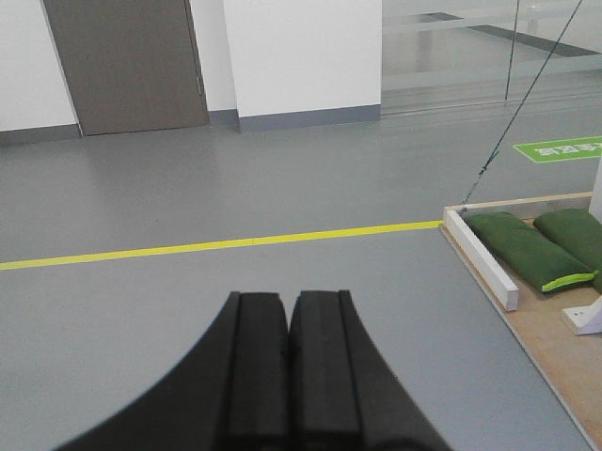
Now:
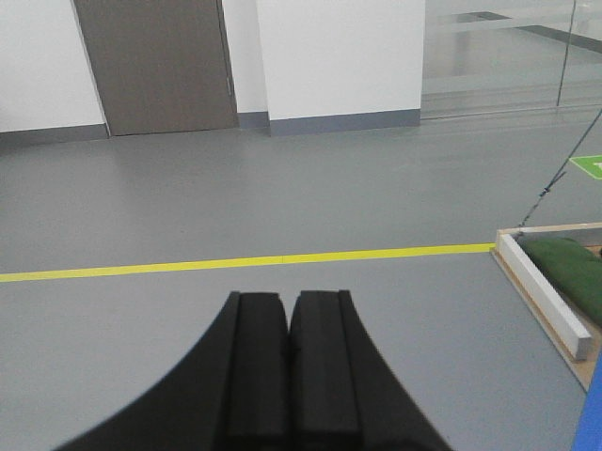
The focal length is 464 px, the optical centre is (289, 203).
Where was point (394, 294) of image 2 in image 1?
[354, 266]
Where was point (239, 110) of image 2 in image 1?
[209, 108]
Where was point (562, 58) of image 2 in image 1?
[509, 56]
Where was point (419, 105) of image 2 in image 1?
[379, 101]
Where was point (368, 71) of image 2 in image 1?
[331, 70]
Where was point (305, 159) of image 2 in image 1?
[274, 152]
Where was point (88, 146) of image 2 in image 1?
[62, 145]
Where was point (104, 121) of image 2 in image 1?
[76, 122]
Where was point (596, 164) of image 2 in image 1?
[537, 150]
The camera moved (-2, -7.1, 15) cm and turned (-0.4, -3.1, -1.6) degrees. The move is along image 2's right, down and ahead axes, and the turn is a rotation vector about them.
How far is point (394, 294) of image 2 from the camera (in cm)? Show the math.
Match in image 1: (354, 266)
Lens distortion: small
Without the rotation = (354, 266) rotated by (0.4, 3.1, 1.6) degrees = (378, 265)
Disparity in y = 265 − 294 = -29 px
Pixels from centre = 265 − 203 = 62 px
Depth = (focal length × move down − pixels from centre × move ahead) / disparity = (464 × (-7.1) − 62 × 15) / (-29) = (-3294.4 − 930) / (-29) = -4224.4 / (-29) = 145.7 cm
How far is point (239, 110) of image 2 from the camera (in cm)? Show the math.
Match in image 1: (209, 108)
Lens distortion: small
Without the rotation = (209, 108) rotated by (0.4, 3.1, 1.6) degrees = (237, 104)
Disparity in y = 104 − 110 = -6 px, too small to triangulate
Depth ≈ 314.2 cm
